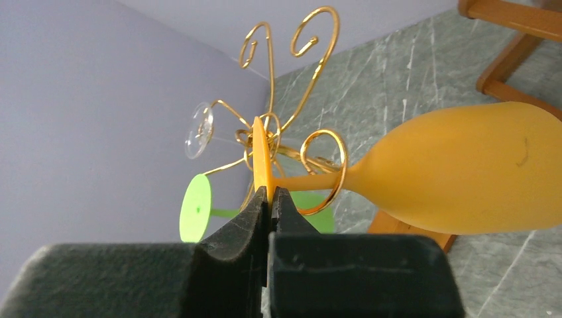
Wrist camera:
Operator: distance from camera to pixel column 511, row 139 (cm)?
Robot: 15.1 cm
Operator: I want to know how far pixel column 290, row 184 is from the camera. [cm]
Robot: 15.7 cm
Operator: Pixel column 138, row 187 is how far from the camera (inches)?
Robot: 29.0 in
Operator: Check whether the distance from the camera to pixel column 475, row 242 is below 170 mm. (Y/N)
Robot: N
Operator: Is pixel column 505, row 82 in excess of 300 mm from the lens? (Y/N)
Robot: Y
